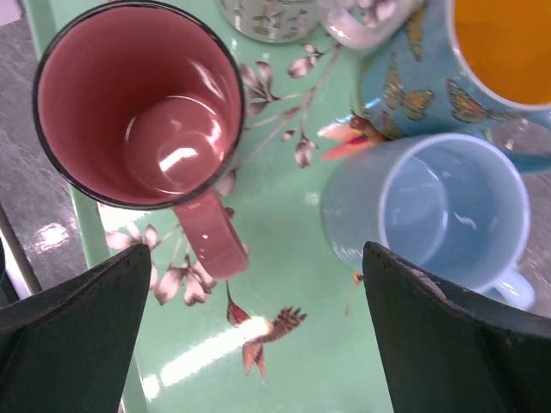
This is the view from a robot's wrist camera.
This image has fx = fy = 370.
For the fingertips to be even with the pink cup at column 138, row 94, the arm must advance 11.7 centimeters.
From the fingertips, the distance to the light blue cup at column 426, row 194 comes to 18.7 centimeters.
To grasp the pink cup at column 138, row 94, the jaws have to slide left.
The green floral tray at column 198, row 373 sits 27.3 centimeters from the camera.
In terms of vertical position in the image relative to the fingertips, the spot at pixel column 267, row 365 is further down.
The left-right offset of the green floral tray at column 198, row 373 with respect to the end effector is 4.2 centimeters to the left.
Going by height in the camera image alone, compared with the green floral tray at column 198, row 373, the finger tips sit higher.
